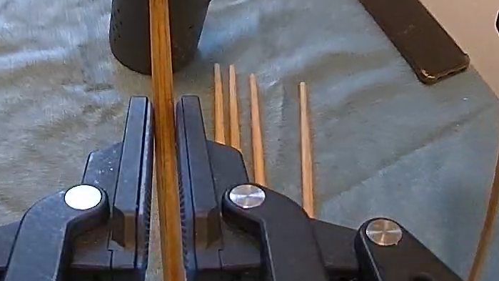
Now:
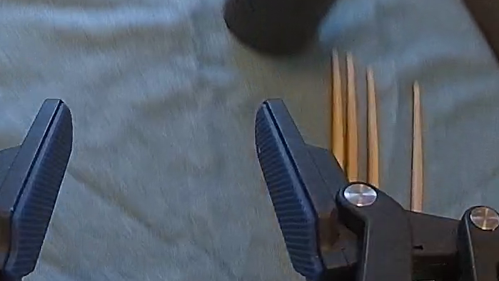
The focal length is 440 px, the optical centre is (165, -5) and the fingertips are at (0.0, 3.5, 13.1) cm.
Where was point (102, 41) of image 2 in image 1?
[3, 79]
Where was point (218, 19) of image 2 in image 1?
[105, 49]
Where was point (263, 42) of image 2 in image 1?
[140, 65]
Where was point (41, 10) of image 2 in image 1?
out of view
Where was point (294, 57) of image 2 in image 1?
[176, 73]
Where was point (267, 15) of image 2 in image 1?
[138, 40]
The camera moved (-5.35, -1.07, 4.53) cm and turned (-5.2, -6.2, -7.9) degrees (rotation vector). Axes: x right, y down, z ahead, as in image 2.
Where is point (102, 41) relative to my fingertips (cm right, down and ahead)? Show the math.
Same point in image 1: (3, 79)
Lens distortion: too large to triangulate
Depth by eye: about 29.7 cm
Right of the camera = (x - centre x) * depth / focal length = (102 - 165) * 29.7 / 440 = -4.3 cm
Down from the camera = (y - centre y) * depth / focal length = (41 - (-5)) * 29.7 / 440 = 3.1 cm
Offset = (right, down, depth) - fingertips = (-4.3, 3.1, 29.7) - (0.0, 3.5, 13.1) = (-4.3, -0.4, 16.6) cm
Would closing now pinch that exact spot? no
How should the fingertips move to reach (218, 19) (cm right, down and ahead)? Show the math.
Same point in image 1: (105, 49)
Lens distortion: small
Without the rotation = (105, 49) rotated by (5.2, 6.2, 7.9) degrees = (149, 3)
Parallax in x = 149 - 218 = -69 px
Pixels from centre = 149 - 165 = -16 px
Depth = (focal length * move right - pixels from centre * move ahead) / parallax = (440 * (-5.35) - (-16) * 4.53) / (-69) = (-2354 - (-72.48)) / (-69) = -2281.52 / (-69) = 33.1 cm
Right of the camera = (x - centre x) * depth / focal length = (218 - 165) * 33.1 / 440 = 4.0 cm
Down from the camera = (y - centre y) * depth / focal length = (19 - (-5)) * 33.1 / 440 = 1.8 cm
Offset = (right, down, depth) - fingertips = (4.0, 1.8, 33.1) - (0.0, 3.5, 13.1) = (4.0, -1.7, 20.0) cm
Would closing now pinch that exact spot? no
